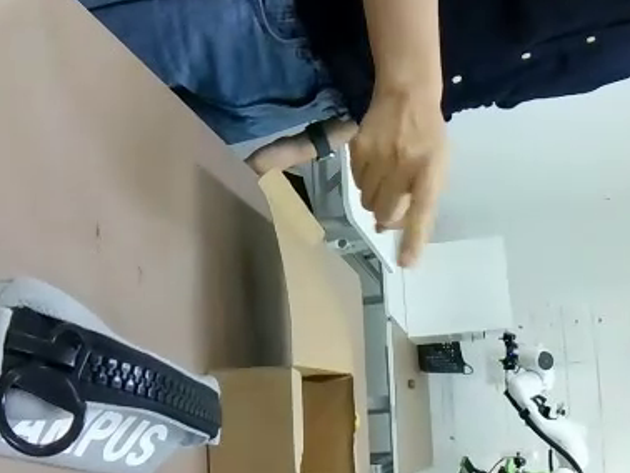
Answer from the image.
closer: the spot at (77, 222) or the spot at (552, 328):
The spot at (77, 222)
lens-to-spot at (557, 157) distance:
2.96m
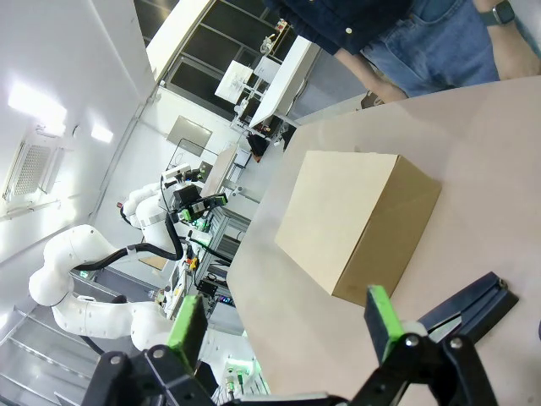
closer: the spot at (460, 113) or the spot at (61, 137):
The spot at (460, 113)
lens-to-spot at (204, 289) distance:
2.25m
